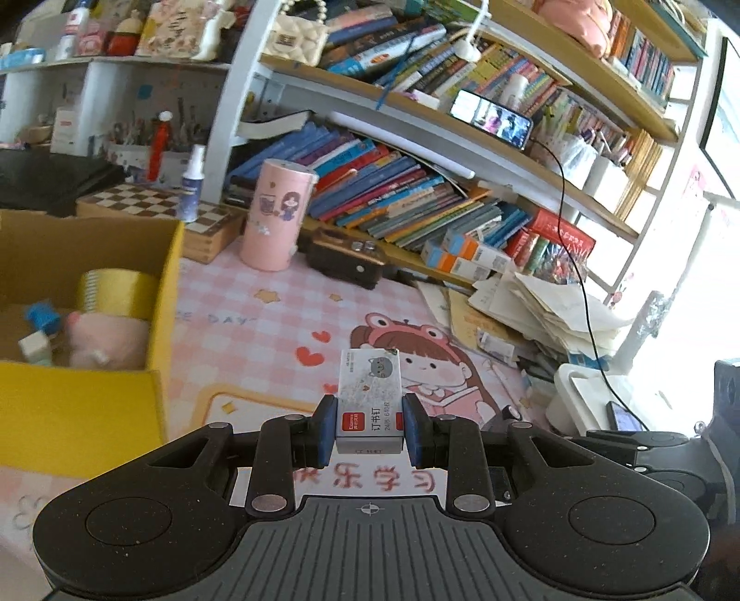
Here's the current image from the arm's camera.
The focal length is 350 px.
What does the box located at [371, 412] measure across? Tell me briefly. -> Looks like 2.3 cm.
From the camera's point of view, which is nearer: the box located at [371, 412] or the tape roll located at [124, 293]? Answer in a sentence. -> The box is closer to the camera.
Find the distance between the pink plush located at [104, 341] and the camera. Tell me briefly. -> 18.6 cm.
